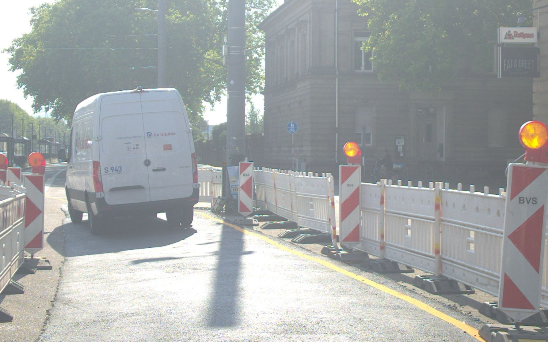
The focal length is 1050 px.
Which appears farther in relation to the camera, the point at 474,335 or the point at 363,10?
the point at 363,10

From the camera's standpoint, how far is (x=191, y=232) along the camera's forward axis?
62.7 feet

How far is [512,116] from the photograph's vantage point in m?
56.0

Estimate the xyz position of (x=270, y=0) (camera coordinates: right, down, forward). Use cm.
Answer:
(-24, -1188, 7342)

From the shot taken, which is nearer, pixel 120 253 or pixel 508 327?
pixel 508 327

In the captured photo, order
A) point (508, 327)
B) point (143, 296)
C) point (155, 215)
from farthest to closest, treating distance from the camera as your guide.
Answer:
point (155, 215) > point (143, 296) > point (508, 327)

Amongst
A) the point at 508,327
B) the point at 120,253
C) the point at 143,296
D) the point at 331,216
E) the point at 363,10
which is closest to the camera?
the point at 508,327

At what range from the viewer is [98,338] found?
8398mm

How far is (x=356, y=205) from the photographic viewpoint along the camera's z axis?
46.0 ft

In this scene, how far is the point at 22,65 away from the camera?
3042 inches

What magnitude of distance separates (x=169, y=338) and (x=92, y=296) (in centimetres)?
347

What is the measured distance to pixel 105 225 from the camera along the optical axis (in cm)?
1923

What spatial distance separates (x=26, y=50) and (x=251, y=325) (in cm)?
6606

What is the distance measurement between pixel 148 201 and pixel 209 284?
7.69 m

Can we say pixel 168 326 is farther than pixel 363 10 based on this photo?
No

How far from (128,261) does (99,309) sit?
14.3 ft

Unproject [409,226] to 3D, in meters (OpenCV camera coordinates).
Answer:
(1.62, 0.66, 12.55)

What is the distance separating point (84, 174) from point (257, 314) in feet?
45.4

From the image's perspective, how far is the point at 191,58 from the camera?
68.4 m

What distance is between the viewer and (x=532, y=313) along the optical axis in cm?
742

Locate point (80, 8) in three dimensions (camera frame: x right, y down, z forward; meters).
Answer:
(-12.91, -10.77, 69.91)

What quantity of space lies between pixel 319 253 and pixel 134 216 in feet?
20.8

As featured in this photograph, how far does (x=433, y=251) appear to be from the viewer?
38.0 feet
